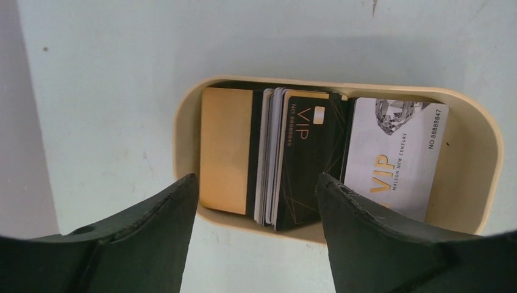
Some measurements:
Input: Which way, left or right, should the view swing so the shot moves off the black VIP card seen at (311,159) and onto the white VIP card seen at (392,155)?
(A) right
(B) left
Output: A
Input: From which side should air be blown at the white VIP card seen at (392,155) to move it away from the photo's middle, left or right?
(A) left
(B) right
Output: A
